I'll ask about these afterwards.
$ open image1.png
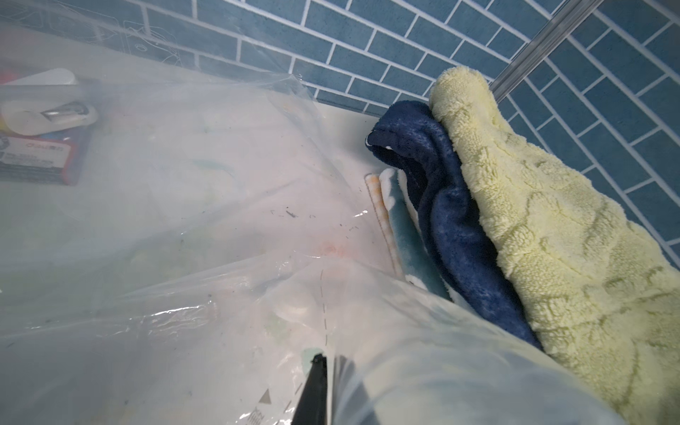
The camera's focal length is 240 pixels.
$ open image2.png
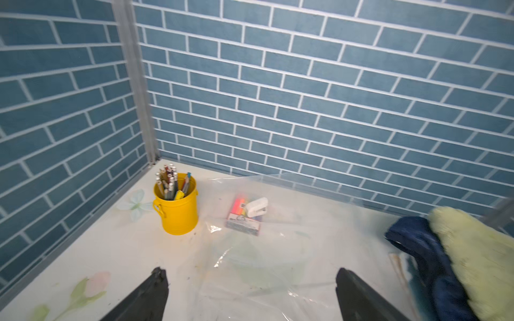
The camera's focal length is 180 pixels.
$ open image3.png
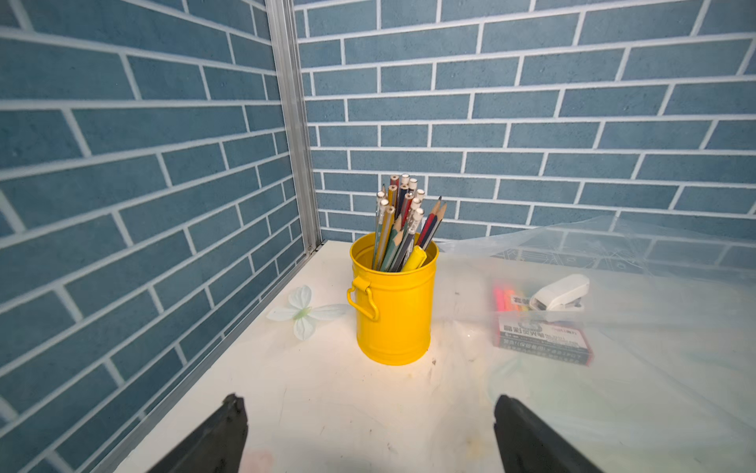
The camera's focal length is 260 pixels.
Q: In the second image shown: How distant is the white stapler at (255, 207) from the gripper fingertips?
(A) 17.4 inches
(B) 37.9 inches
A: (A)
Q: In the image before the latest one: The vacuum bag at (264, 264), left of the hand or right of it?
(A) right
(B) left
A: (A)
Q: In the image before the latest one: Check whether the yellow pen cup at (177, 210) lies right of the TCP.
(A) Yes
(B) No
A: (B)
